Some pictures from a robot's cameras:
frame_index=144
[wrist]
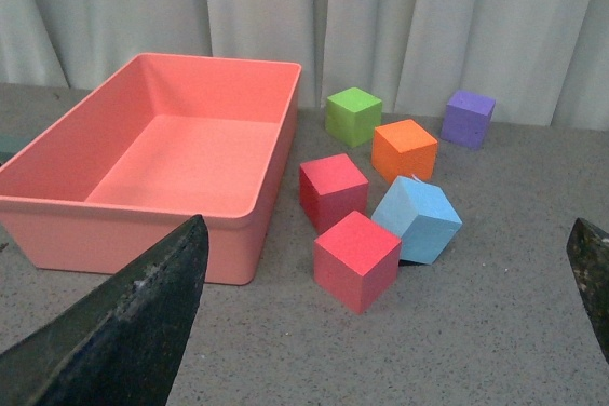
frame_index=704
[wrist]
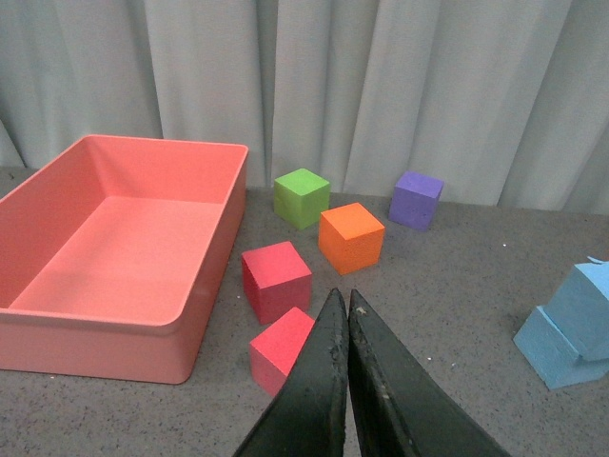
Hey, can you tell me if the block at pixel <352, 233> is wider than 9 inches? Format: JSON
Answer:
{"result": false}
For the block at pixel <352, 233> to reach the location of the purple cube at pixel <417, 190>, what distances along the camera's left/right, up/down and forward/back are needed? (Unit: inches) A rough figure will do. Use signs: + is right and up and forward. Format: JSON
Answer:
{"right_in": 4, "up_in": 2, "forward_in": 3}
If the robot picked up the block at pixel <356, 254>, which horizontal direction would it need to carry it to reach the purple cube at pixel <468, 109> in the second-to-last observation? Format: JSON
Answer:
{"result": "right"}
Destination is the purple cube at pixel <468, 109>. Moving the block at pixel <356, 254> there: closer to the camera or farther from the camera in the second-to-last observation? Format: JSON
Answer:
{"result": "farther"}
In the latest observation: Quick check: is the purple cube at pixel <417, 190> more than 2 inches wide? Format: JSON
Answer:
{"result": true}
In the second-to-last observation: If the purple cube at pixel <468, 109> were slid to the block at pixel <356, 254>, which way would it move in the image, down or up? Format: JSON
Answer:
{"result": "down"}
